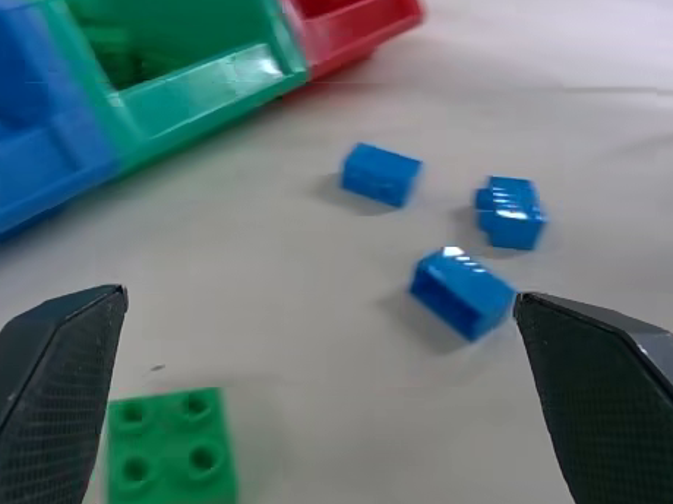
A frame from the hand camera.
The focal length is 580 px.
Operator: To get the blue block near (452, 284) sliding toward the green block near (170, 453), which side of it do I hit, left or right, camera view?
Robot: right
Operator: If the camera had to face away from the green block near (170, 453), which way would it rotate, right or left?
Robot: right
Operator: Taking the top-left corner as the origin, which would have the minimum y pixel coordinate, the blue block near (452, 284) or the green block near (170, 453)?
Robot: the blue block
